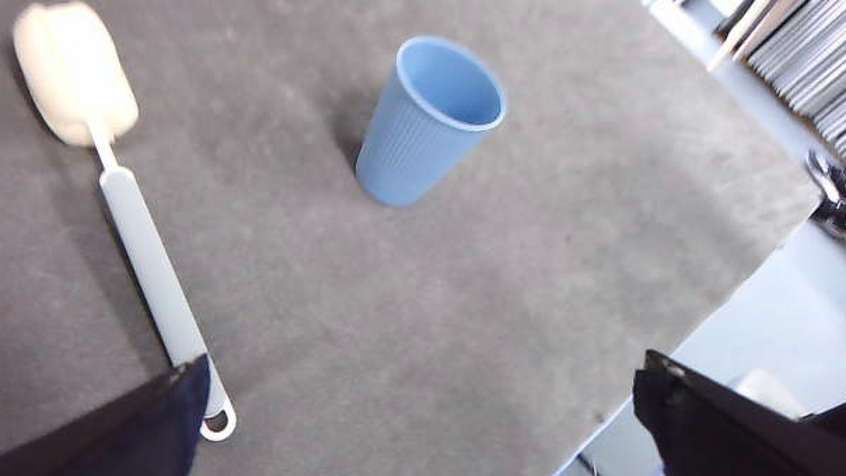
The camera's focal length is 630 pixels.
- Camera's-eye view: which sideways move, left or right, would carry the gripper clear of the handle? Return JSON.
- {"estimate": "right"}
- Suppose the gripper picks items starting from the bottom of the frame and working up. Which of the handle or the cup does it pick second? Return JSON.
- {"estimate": "the cup"}
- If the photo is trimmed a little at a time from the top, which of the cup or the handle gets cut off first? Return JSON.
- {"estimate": "the cup"}
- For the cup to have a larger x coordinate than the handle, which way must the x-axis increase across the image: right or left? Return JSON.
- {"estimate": "right"}
